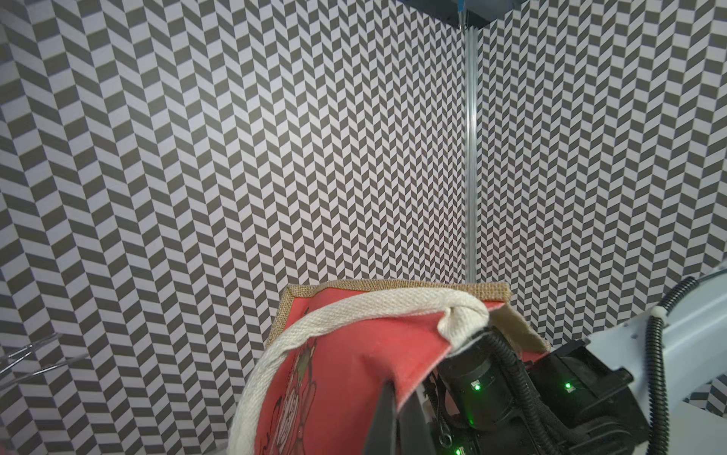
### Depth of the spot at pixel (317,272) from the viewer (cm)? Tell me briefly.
From the lens, the spot at pixel (317,272) is about 63.6 centimetres away.

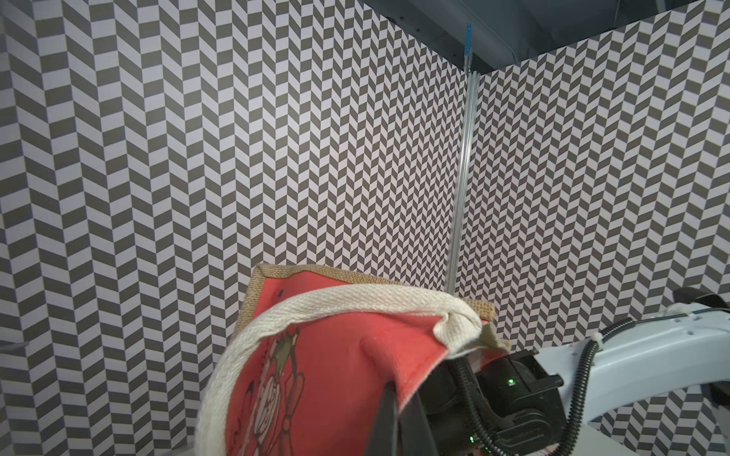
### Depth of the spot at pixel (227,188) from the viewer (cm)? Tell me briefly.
From the lens, the spot at pixel (227,188) is about 50.1 centimetres away.

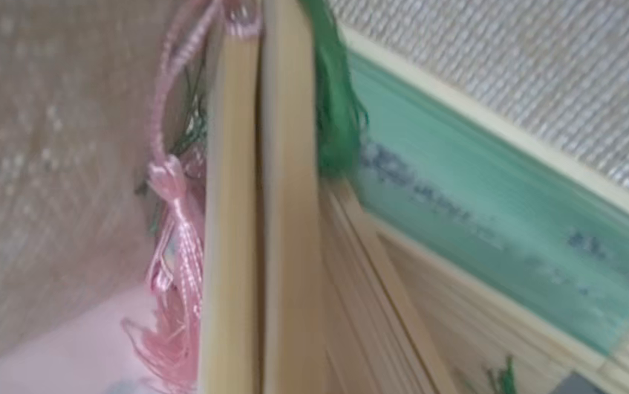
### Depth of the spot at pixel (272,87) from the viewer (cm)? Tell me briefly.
From the lens, the spot at pixel (272,87) is about 8.8 centimetres away.

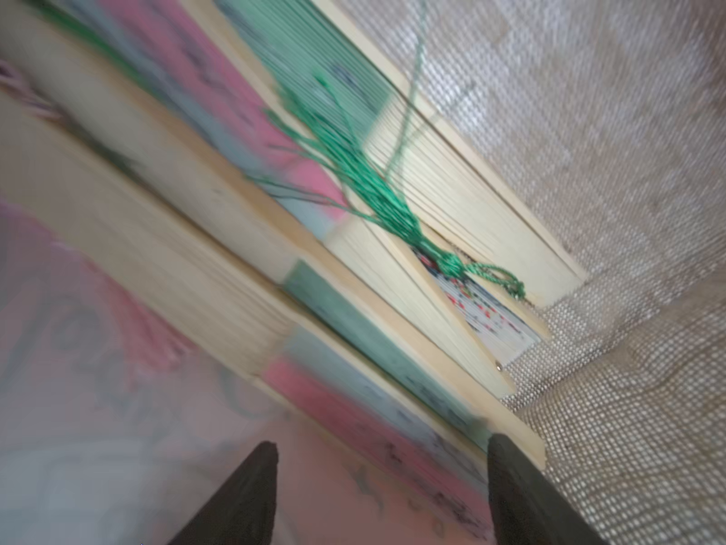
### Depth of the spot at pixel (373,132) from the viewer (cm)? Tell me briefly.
From the lens, the spot at pixel (373,132) is about 10.4 centimetres away.

